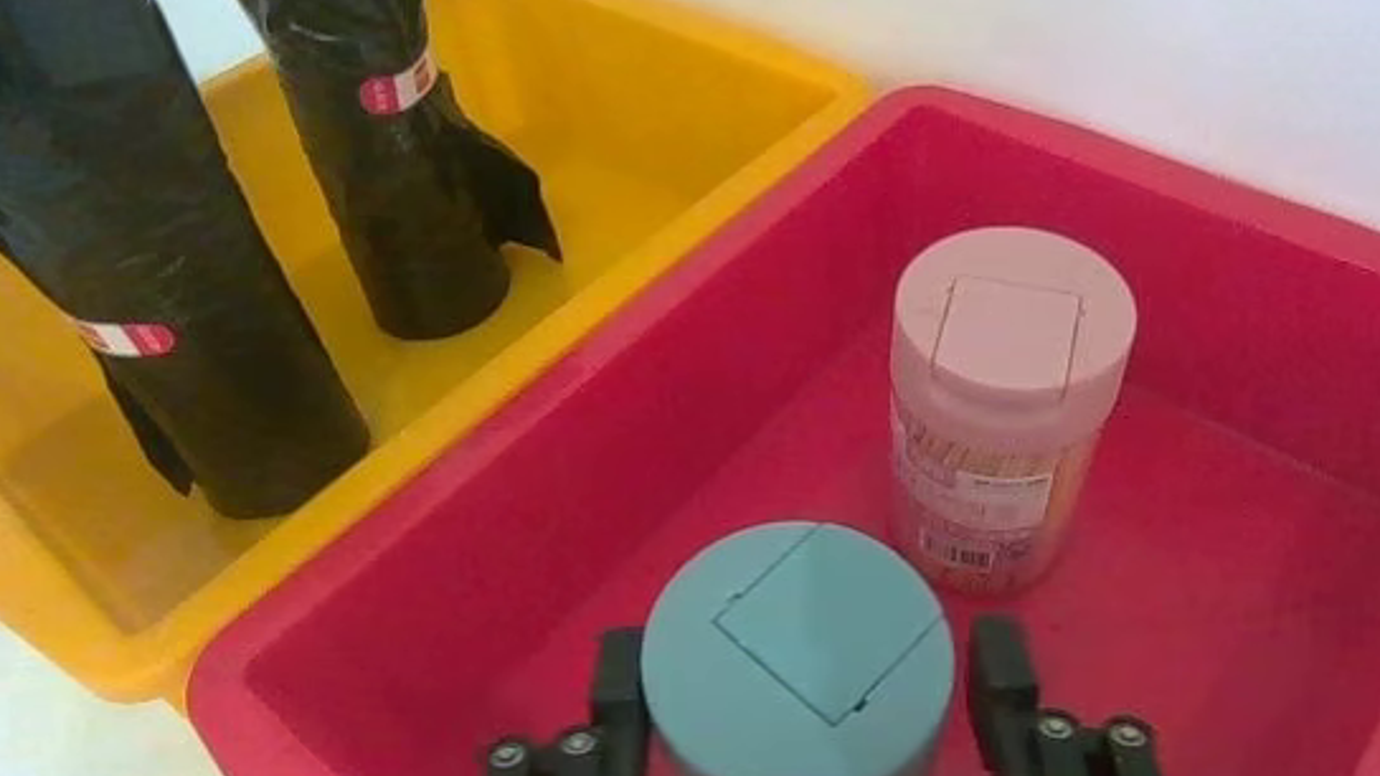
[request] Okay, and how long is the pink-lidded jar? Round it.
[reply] 9cm
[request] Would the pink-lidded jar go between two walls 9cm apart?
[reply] yep
